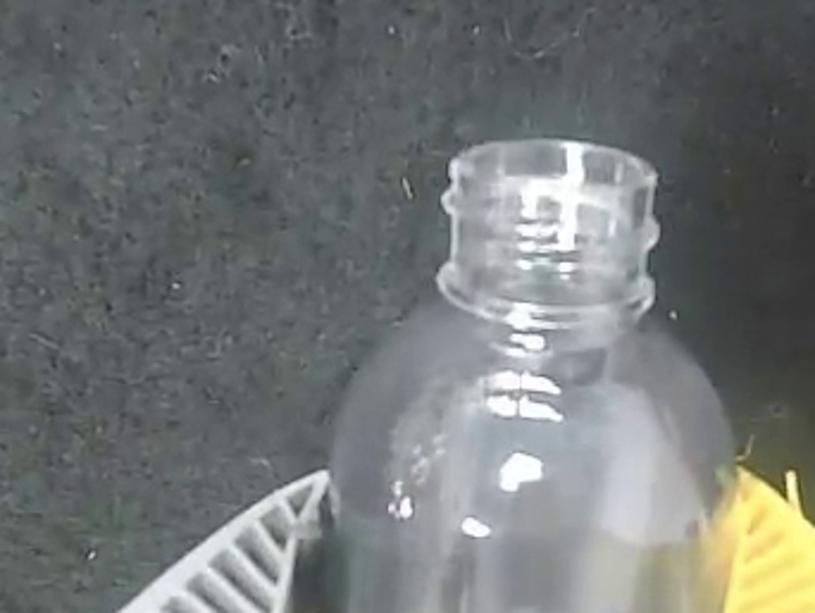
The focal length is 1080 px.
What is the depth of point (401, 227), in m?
0.163
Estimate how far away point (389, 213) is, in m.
0.163
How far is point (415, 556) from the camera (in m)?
0.106
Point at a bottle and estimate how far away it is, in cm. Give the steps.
Pixel: (534, 444)
Opposite edges: (339, 540), (718, 540)
Apparent size = 718 − 339 = 379 px
Real size ≈ 3.9 cm
Depth = focal length × real size / apparent size = 1080 × 3.9 / 379 = 11.1 cm
